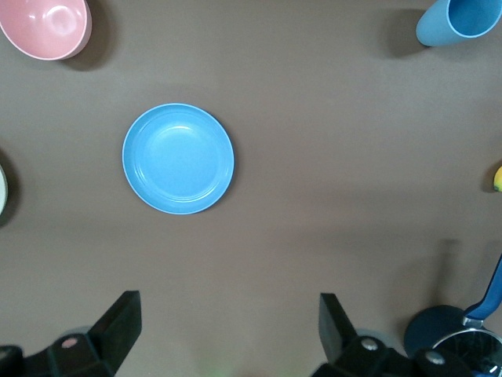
1. what depth is the sky blue plate at
~55.2 centimeters
2. What does the sky blue plate measure across?
~20.0 centimeters
